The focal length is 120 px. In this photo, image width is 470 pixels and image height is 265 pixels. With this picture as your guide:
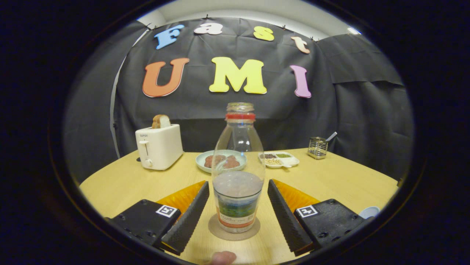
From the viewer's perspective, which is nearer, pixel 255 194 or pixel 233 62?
pixel 255 194

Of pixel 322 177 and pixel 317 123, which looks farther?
pixel 317 123

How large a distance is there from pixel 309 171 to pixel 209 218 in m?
0.384

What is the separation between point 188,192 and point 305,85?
0.979 m

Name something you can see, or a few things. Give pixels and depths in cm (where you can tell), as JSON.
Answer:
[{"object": "clear glass bottle", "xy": [238, 173]}, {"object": "white divided dish", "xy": [281, 159], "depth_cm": 48.6}, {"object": "white toaster", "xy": [158, 146], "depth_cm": 32.1}, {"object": "wire holder", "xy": [317, 147]}, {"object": "round brownish coaster", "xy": [235, 236]}, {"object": "wooden table", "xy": [331, 180], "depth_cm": 29.4}]

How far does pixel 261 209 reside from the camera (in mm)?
214

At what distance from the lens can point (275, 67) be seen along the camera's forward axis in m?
0.667

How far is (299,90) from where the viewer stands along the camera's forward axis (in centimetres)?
72.3

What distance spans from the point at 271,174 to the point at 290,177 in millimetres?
66

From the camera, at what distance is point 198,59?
21.90 inches

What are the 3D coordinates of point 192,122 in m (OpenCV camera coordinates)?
(-0.242, -0.089, 0.595)

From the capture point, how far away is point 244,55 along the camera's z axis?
614mm

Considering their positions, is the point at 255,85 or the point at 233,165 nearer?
the point at 233,165

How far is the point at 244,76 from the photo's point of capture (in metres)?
0.630

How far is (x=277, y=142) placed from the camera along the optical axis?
73.4 cm

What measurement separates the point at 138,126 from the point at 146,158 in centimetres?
37.7

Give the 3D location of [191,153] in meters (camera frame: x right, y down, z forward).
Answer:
(-0.230, 0.087, 0.550)

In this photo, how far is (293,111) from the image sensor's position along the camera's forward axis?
73.3cm
